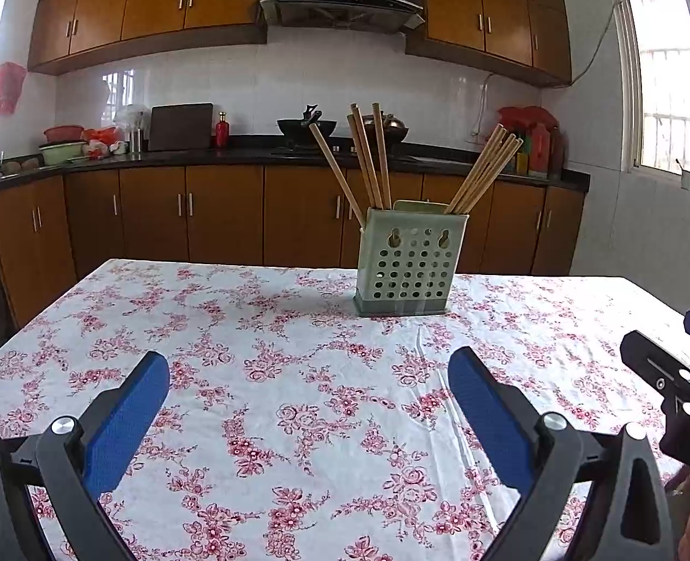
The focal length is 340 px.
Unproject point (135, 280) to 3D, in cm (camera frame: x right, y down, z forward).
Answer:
(-32.3, 0.5, 45.1)

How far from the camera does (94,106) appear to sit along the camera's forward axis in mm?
1588

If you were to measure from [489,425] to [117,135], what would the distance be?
2.339 metres

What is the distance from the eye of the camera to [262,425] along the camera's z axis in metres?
0.249

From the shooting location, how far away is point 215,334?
358mm

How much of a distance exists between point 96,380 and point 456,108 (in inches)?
90.45

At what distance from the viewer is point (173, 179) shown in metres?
1.370

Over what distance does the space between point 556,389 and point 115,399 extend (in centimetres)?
38.7

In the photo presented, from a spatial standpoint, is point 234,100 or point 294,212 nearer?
point 294,212

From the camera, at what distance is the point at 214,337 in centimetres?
35.3

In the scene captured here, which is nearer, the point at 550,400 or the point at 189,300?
the point at 550,400

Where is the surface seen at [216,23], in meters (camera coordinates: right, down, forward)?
(-0.622, -1.300, 1.249)

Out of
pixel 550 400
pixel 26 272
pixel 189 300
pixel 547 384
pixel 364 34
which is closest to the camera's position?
pixel 550 400

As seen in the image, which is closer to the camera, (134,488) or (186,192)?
(134,488)

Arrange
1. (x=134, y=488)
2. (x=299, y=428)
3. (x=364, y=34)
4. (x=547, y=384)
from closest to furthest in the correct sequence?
(x=134, y=488) < (x=299, y=428) < (x=547, y=384) < (x=364, y=34)

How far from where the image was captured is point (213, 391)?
10.85 inches

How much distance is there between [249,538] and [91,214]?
71.20 inches

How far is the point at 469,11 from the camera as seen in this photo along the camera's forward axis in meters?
1.364

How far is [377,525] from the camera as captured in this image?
6.92 inches

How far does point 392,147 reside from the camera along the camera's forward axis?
1706 millimetres

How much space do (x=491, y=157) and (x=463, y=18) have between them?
1.745 m

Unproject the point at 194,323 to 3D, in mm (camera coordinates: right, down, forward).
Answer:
(-179, 54, 373)

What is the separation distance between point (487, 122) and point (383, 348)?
2192mm
